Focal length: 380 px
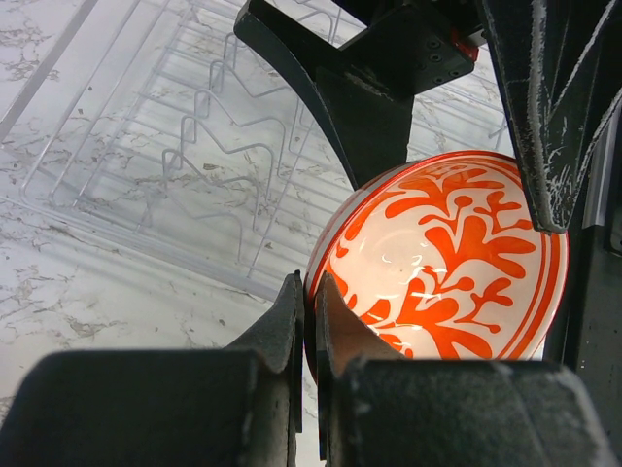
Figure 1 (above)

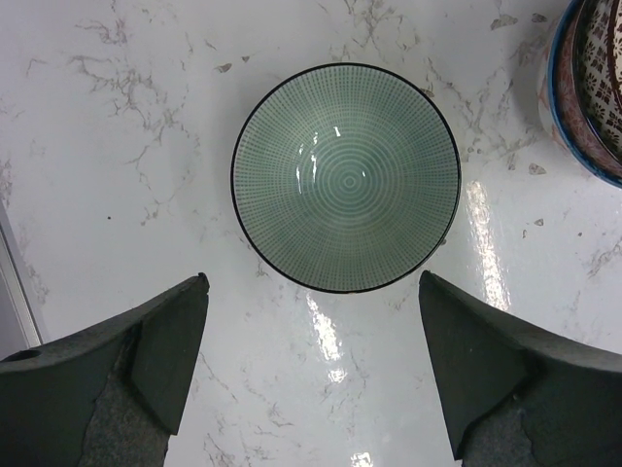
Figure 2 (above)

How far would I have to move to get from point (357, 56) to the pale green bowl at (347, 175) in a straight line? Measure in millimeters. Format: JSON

{"answer_mm": 74}

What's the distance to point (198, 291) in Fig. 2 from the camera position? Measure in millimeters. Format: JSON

{"answer_mm": 136}

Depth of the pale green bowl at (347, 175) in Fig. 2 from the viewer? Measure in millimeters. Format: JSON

{"answer_mm": 232}

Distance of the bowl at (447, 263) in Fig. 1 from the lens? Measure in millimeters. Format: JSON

{"answer_mm": 182}

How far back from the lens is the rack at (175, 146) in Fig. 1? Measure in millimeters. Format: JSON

{"answer_mm": 387}

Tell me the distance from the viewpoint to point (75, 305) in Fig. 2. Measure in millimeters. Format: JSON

{"answer_mm": 263}

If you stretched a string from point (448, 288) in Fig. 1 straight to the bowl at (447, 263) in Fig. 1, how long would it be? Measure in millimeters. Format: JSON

{"answer_mm": 13}

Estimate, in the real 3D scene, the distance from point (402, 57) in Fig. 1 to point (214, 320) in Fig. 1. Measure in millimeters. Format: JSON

{"answer_mm": 274}

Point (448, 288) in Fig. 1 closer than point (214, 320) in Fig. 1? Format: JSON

{"answer": true}

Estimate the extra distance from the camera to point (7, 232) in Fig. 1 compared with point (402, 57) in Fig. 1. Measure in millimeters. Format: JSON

{"answer_mm": 169}

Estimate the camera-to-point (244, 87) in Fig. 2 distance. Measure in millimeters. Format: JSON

{"answer_mm": 239}

